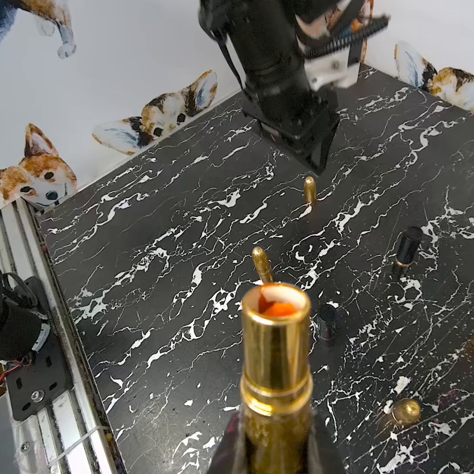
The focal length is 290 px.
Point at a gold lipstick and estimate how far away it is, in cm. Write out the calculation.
Pixel: (276, 380)
Edge pixels: (240, 391), (312, 391)
Apparent size = 312 - 240 = 72 px
Physical size: about 1.8 cm
Distance from the camera = focal length * physical size / apparent size = 290 * 1.8 / 72 = 7.2 cm
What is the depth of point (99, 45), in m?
0.52
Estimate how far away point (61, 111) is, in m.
0.55
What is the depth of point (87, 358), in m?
0.39
